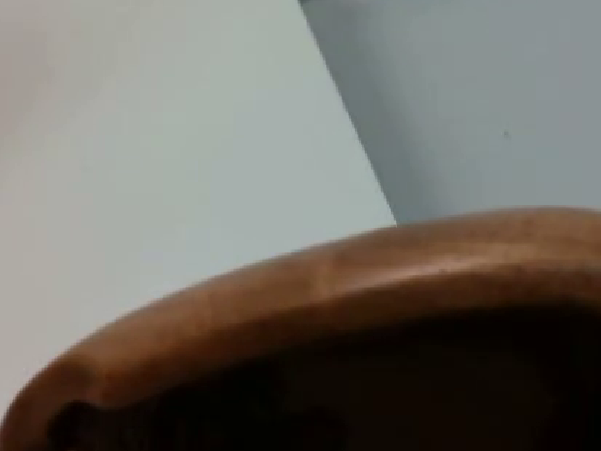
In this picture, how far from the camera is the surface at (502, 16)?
46.3 centimeters
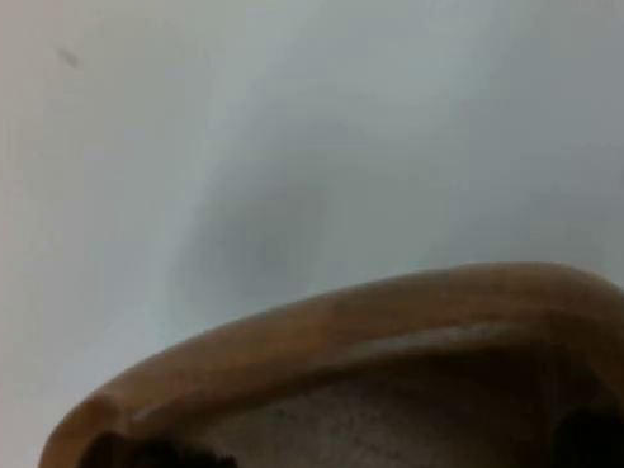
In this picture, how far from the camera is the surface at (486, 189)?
19.2 centimeters
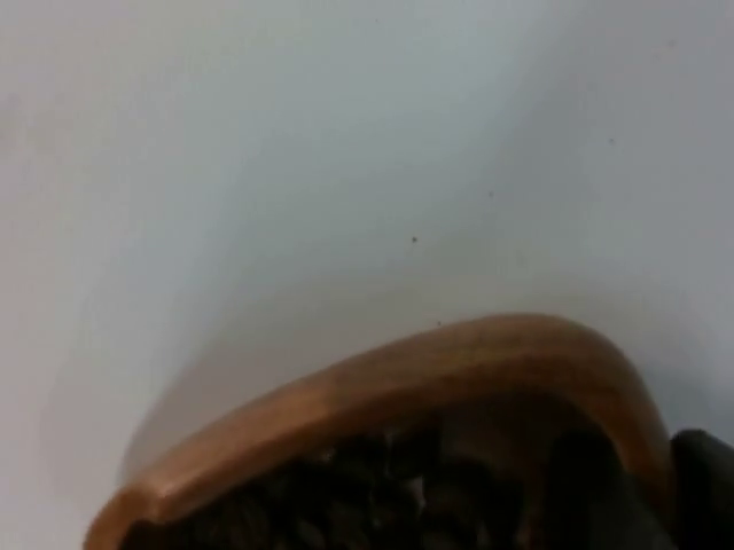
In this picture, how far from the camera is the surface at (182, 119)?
12.0 centimeters
